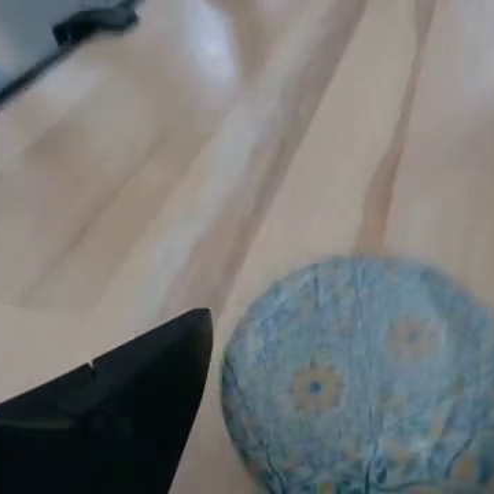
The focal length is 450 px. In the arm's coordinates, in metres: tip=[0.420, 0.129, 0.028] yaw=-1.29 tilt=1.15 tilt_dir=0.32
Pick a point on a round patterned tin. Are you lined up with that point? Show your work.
Round patterned tin: pixel (372, 371)
Where the gripper would land if lowered straight down: (355, 326)
Error right in the image ≈ 0.002 m
Error up in the image ≈ -0.020 m
Image right, in the arm's axes = (cos(yaw), sin(yaw)) = (cos(-1.29), sin(-1.29)) = (0.277, -0.961)
Image up, in the arm's axes = (-sin(yaw), cos(yaw)) = (0.961, 0.277)
Move = error right * image right + error up * image up = 0.002 * (0.277, -0.961) + (-0.020) * (0.961, 0.277) = (-0.019, -0.007) m
Goal = tip + move = (0.420, 0.129) + (-0.019, -0.007) = (0.401, 0.122) m
Distance to move = sqrt((-0.019)^2 + (-0.007)^2) = 0.02025 m
Lined up (within 0.02 m)? 0.02025 >= 0.02, so no
